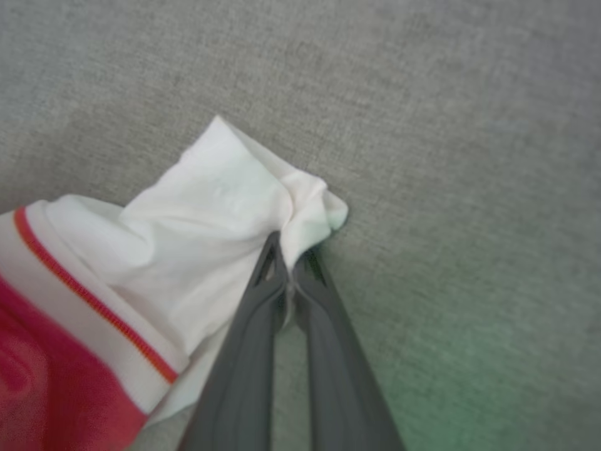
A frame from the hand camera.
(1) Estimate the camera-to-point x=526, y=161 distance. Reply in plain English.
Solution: Roughly 8.5 centimeters.
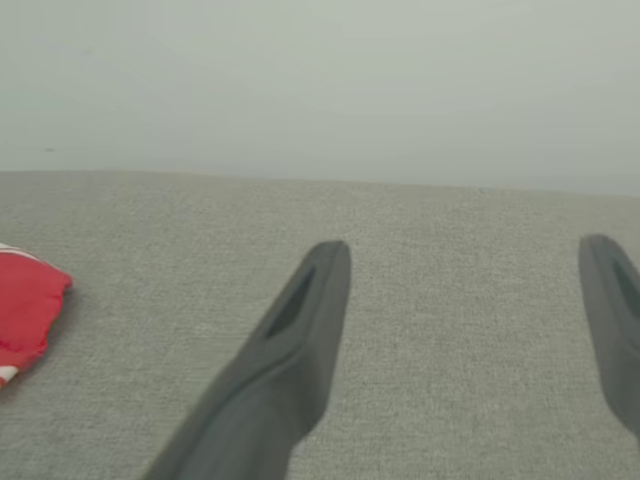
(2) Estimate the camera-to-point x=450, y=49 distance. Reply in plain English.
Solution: Roughly 57.2 centimeters.
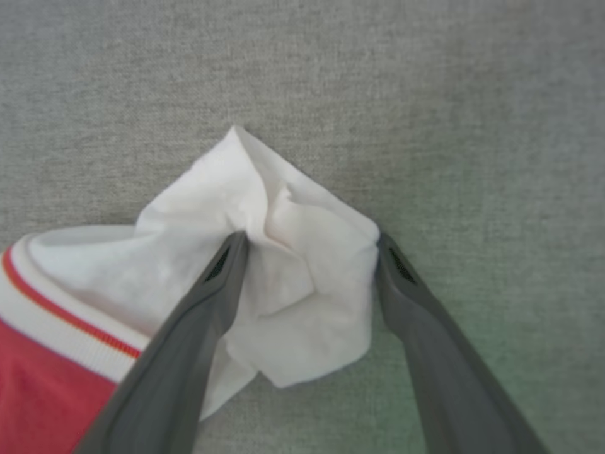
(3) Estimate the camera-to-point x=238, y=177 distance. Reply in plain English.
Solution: Roughly 9.0 centimeters.
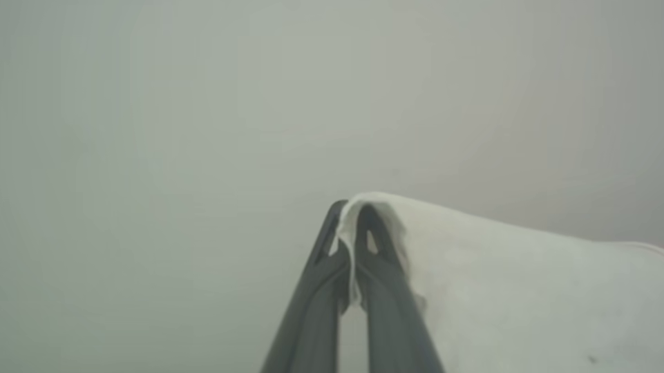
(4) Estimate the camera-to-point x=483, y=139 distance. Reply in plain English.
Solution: Roughly 40.3 centimeters.
